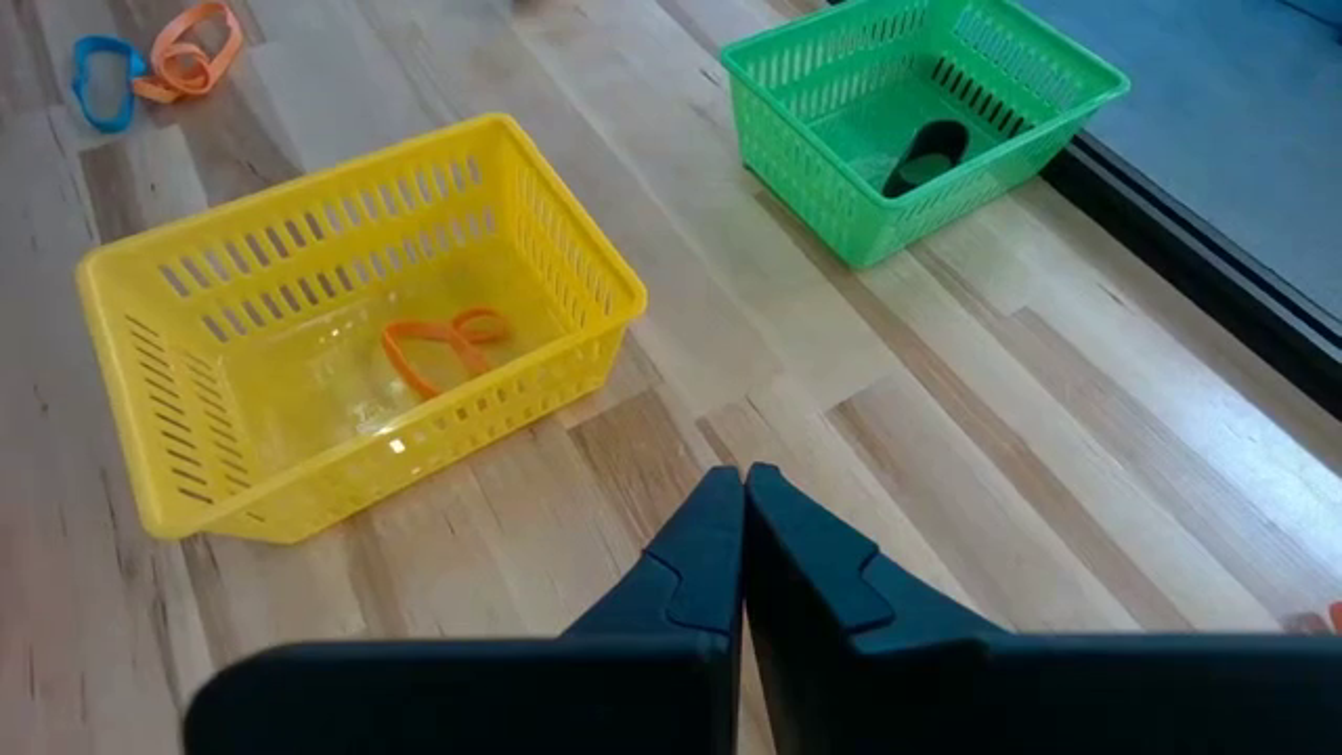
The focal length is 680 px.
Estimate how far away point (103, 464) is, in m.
0.240
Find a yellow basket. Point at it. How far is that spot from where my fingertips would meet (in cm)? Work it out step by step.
Where the fingertips would meet: pixel (750, 494), depth ≈ 10.9 cm
Yellow basket: pixel (359, 315), depth ≈ 27.6 cm
Ahead = object depth − fingertip depth = 27.6 − 10.9 = 16.7 cm
Right of the fingertips ≈ -14.3 cm
Down from the fingertips ≈ -4.4 cm
Total distance = √(ahead² + right² + down²) = √(16.7² + (-14.3)² + (-4.4)²) = 22.4 cm
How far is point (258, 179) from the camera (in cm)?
31.7
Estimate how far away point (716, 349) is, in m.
0.282
